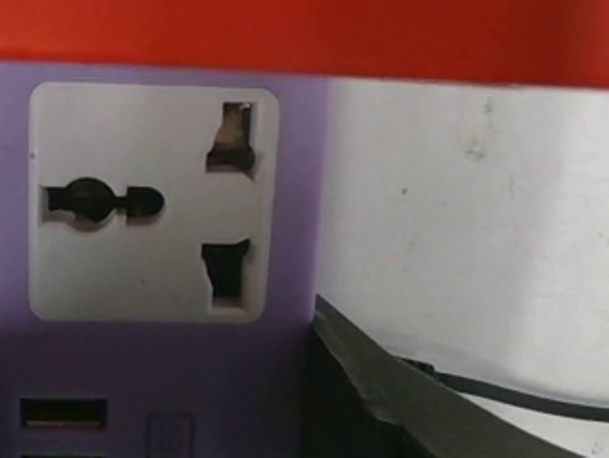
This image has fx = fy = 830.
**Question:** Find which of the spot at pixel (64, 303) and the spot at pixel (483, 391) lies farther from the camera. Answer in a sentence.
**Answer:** Comparing how far the spot at pixel (64, 303) and the spot at pixel (483, 391) are from the camera, the farther is the spot at pixel (483, 391).

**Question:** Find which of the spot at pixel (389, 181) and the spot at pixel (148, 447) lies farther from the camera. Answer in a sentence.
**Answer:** Comparing how far the spot at pixel (389, 181) and the spot at pixel (148, 447) are from the camera, the farther is the spot at pixel (389, 181).

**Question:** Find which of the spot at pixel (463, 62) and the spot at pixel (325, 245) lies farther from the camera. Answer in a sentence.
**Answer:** Comparing how far the spot at pixel (463, 62) and the spot at pixel (325, 245) are from the camera, the farther is the spot at pixel (325, 245).

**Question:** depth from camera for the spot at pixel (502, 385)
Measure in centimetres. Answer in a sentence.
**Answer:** In camera coordinates, the spot at pixel (502, 385) has a depth of 19.0 centimeters.

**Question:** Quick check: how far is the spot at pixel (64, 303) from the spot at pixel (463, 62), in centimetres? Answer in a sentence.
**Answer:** The vector from the spot at pixel (64, 303) to the spot at pixel (463, 62) has a length of 6.5 centimeters.

